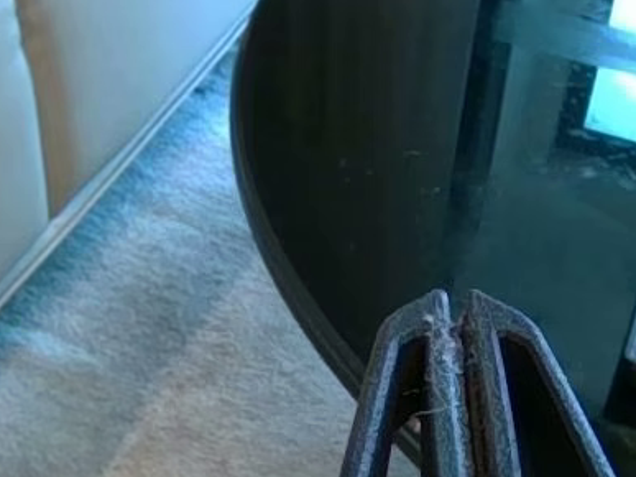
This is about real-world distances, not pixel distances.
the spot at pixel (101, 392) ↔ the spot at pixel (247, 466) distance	181 mm
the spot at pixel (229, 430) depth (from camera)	1057 mm
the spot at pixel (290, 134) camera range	660 mm
